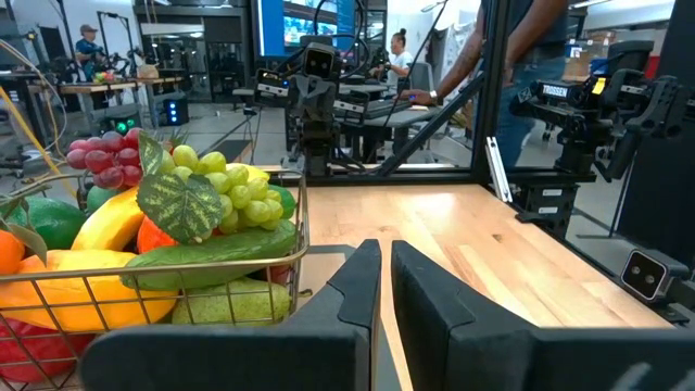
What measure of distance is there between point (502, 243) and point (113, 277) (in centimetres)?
47.3

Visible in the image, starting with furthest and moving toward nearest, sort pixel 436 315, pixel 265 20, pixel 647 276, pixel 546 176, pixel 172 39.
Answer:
pixel 172 39, pixel 265 20, pixel 546 176, pixel 647 276, pixel 436 315

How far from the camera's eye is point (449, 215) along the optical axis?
0.608 meters

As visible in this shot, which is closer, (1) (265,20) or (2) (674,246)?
(1) (265,20)

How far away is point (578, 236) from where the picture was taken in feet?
8.277

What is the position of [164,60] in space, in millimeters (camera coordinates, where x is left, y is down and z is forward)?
(2605, -1943, 4884)

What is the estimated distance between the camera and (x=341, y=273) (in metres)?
0.083

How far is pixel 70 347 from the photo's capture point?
10.05 inches

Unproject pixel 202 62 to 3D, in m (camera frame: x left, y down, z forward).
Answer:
(2.138, -1.973, 5.049)

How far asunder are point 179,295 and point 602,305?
0.421m

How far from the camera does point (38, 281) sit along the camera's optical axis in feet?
0.758

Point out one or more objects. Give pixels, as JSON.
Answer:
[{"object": "cucumber", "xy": [212, 255]}]

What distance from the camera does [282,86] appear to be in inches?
22.42

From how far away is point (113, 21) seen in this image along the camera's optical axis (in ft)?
14.612

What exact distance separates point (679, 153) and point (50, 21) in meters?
6.083

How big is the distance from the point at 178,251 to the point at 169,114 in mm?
5426

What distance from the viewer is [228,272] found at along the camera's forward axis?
25.1cm

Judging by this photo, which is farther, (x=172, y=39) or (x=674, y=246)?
(x=172, y=39)
